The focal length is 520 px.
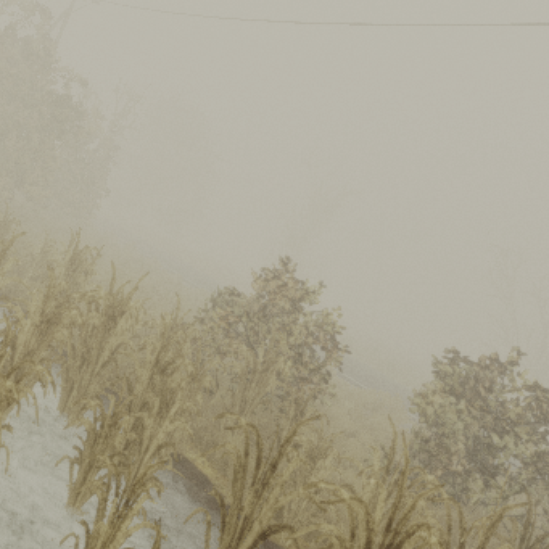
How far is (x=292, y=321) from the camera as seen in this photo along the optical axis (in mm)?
9457

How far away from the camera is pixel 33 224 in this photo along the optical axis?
17899 mm

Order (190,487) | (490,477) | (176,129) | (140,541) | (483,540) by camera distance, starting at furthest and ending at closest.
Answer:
(176,129) > (490,477) > (190,487) > (140,541) > (483,540)

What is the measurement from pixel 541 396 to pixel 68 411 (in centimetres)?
671

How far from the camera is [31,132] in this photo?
16.8 metres

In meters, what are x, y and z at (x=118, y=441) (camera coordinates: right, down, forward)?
(-1.42, 1.45, 4.77)

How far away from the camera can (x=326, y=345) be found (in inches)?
382

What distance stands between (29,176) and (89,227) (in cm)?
721

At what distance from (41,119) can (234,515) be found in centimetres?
1679

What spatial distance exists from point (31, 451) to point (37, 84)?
606 inches

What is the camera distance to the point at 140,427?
5748 mm

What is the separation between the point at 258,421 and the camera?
7.73 metres

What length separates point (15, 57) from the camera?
671 inches

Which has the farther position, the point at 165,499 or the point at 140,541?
the point at 165,499

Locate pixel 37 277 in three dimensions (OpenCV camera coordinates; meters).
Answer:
(-5.05, 0.06, 10.49)

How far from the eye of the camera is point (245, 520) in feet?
15.3

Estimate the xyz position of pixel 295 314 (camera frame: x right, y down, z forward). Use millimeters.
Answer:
(293, 618, 9569)

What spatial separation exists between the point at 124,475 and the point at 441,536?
295 cm

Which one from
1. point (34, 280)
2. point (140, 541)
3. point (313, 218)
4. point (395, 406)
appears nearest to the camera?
point (140, 541)

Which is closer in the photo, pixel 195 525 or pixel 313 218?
pixel 195 525

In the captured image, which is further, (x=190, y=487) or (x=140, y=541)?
(x=190, y=487)
